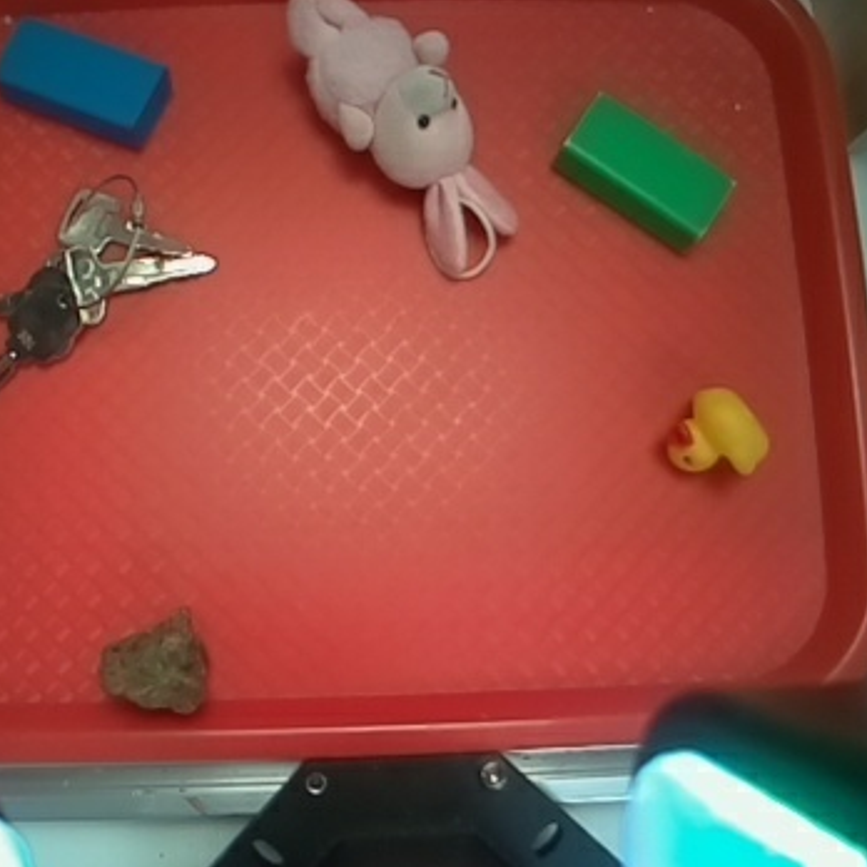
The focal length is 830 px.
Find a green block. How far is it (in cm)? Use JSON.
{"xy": [649, 170], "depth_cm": 30.0}
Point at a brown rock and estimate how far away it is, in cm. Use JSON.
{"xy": [155, 663], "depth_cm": 28.5}
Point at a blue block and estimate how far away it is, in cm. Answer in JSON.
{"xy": [83, 80], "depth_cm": 30.3}
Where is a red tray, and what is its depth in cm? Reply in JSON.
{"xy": [302, 663], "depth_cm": 29.6}
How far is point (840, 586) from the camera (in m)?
0.297
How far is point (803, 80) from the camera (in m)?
0.304
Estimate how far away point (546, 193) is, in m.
0.311
